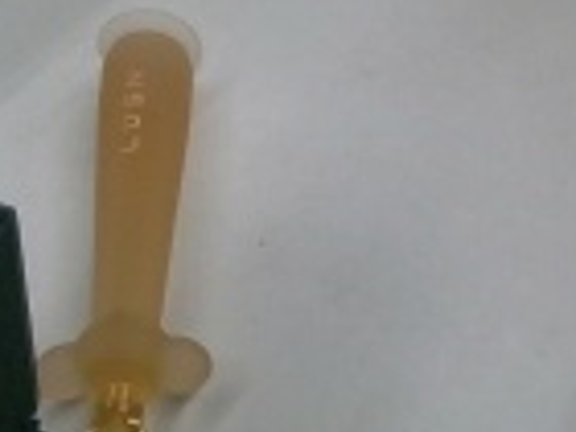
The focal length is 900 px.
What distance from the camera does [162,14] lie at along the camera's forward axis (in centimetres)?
21.0

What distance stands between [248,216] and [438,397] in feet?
0.17

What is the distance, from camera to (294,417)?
0.15 m

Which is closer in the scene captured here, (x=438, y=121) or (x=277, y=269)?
(x=277, y=269)

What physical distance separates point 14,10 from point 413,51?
0.304ft

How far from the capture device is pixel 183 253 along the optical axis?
0.554 feet

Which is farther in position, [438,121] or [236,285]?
[438,121]

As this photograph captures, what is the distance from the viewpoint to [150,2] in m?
0.21

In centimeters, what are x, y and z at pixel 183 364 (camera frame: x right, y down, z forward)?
(-1.6, 2.4, 14.8)

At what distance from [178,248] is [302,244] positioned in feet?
0.07

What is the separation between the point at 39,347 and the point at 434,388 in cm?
6.7

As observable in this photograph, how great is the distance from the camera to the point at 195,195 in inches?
6.97

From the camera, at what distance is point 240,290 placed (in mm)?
163

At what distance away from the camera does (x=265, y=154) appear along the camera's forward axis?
0.602ft

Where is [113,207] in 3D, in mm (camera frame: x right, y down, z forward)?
(-30, -2, 160)

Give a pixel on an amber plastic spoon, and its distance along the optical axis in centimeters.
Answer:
(133,224), 15.9 centimeters

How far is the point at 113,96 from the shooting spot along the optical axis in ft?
0.57

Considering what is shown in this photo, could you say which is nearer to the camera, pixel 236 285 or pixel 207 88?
pixel 236 285
